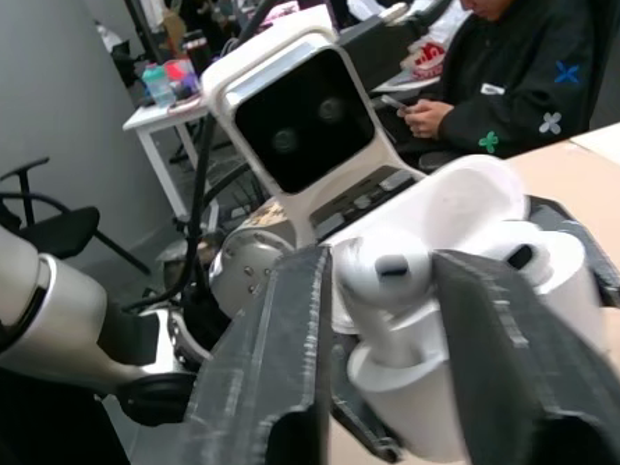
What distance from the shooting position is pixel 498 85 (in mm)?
1067

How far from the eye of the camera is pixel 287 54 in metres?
0.168

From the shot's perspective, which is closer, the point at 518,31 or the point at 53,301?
the point at 53,301

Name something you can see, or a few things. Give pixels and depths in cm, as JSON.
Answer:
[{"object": "seated person", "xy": [521, 59], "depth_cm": 100.1}, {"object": "earbud", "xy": [382, 277], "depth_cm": 11.2}]

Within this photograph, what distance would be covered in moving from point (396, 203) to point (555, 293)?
3.8 cm

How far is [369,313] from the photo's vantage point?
0.115 m

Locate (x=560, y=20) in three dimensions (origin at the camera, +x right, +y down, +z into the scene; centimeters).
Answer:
(45.3, -38.4, 96.8)

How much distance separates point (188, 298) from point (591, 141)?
58.4 centimetres

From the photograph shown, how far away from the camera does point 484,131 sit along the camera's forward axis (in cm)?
95.6

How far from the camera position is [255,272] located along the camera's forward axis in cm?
28.2

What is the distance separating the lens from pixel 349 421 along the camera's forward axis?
129mm

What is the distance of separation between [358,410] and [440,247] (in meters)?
0.042

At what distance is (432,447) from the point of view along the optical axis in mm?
118

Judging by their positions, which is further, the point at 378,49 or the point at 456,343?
the point at 378,49

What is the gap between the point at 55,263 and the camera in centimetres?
31.5

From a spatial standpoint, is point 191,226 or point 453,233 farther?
point 191,226

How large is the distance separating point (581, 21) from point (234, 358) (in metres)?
1.101

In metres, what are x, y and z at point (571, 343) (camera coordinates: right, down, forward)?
(0.033, 0.014, 0.066)
